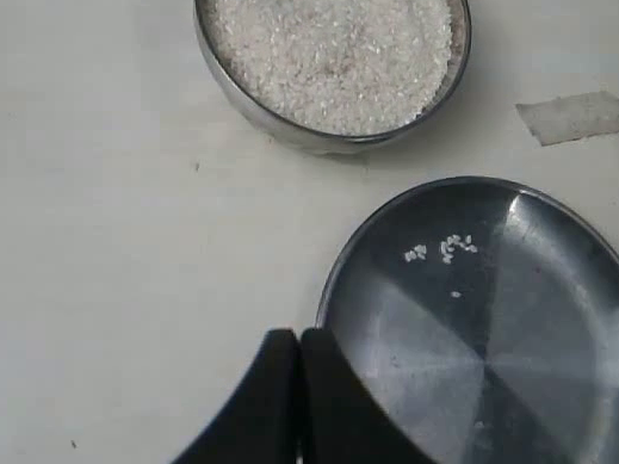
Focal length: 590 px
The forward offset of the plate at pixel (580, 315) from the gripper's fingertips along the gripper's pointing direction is 19.7 centimetres.
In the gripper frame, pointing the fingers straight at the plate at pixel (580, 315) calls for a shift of 16.3 centimetres to the right and 9.9 centimetres down.
